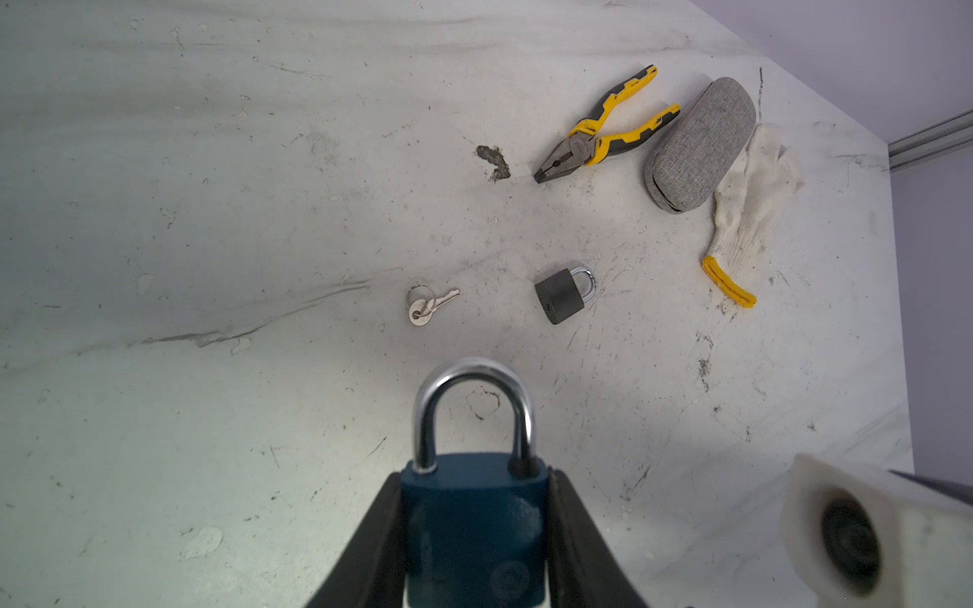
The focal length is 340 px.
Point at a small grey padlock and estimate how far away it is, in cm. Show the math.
Position in the image: (562, 300)
Opposite edges: (557, 272), (578, 310)
Span in the image = √((578 - 557)² + (310 - 272)²) = 43 px
Actual span ≈ 3.1 cm
Distance from the camera = focal length · actual span / span in the image = 340 · 3.1 / 43 = 24.5 cm
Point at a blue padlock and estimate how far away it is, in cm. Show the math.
Position in the image: (474, 499)
Opposite edges: (401, 482), (547, 482)
Span in the image = 547 - 401 = 146 px
Actual span ≈ 3.5 cm
Distance from the camera = focal length · actual span / span in the image = 340 · 3.5 / 146 = 8.2 cm
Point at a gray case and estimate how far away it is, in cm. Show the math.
Position in the image: (687, 167)
Opposite edges: (675, 125), (728, 168)
Span in the image = √((728 - 675)² + (168 - 125)²) = 68 px
Actual span ≈ 5.9 cm
Distance from the camera = focal length · actual span / span in the image = 340 · 5.9 / 68 = 29.5 cm
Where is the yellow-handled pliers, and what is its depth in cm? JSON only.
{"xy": [579, 150], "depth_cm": 27.6}
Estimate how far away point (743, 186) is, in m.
0.351
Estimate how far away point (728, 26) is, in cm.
41.3
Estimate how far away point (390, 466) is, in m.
0.209
